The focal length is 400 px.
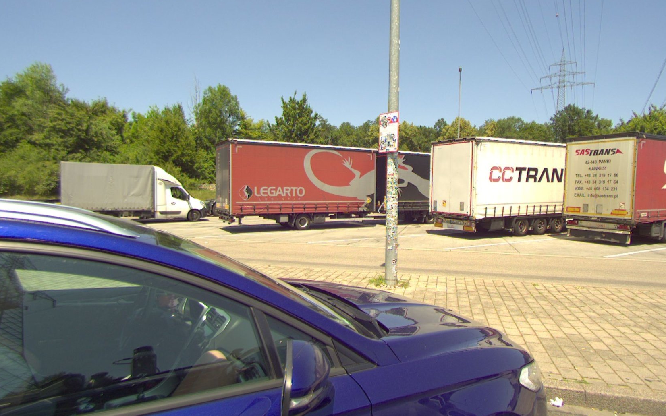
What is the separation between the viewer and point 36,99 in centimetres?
4277

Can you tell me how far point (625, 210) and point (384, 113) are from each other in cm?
1261

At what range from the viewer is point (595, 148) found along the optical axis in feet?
49.3

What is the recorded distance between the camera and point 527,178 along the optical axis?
1741cm

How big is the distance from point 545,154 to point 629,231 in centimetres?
547

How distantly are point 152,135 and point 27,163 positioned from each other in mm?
10307

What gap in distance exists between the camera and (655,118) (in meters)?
37.3

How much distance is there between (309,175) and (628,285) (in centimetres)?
1443

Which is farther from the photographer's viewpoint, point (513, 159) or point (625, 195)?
point (513, 159)

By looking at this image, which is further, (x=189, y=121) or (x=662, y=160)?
(x=189, y=121)

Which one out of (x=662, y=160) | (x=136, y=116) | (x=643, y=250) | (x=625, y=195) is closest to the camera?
(x=643, y=250)

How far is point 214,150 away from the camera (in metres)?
19.2

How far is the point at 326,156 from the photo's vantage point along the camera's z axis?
778 inches

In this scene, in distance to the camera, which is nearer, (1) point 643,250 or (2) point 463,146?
(1) point 643,250

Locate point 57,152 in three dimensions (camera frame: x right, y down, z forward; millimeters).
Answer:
(-24581, -4801, 35895)

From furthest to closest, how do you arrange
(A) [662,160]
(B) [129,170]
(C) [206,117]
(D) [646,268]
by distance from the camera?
(C) [206,117]
(B) [129,170]
(A) [662,160]
(D) [646,268]

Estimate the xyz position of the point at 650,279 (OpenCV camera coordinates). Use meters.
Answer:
(6.28, 1.37, 7.75)

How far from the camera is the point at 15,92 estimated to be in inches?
1797

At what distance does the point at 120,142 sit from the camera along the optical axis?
1535 inches

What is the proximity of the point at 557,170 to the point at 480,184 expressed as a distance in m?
5.22

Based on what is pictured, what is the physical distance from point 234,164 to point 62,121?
2822 centimetres

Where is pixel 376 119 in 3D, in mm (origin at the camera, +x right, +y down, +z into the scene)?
(730, -1437, 6646)

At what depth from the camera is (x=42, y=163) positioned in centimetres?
3542
